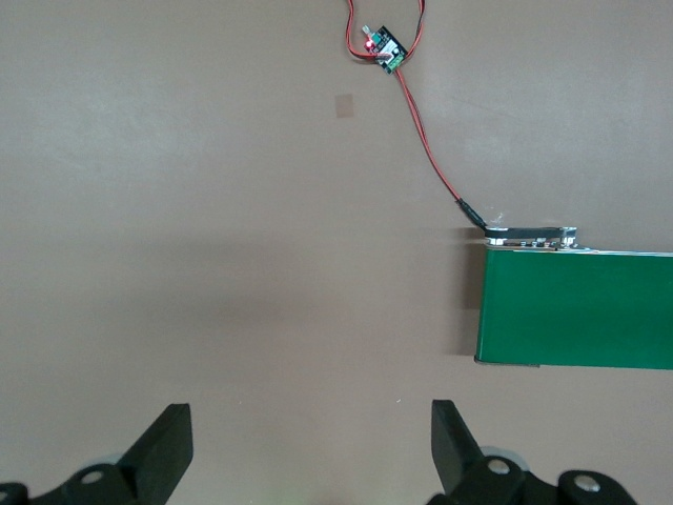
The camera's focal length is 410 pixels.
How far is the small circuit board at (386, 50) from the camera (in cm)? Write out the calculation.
True size ≈ 6.6 cm
Opposite edges: (364, 26), (399, 64)
Size in pixels = √((399 - 364)² + (64 - 26)²) = 52 px
Depth = focal length × true size / size in pixels = 410 × 6.6 / 52 = 52.0 cm
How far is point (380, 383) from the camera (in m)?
0.620
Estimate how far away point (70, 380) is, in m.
0.655
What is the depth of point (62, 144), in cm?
57.9
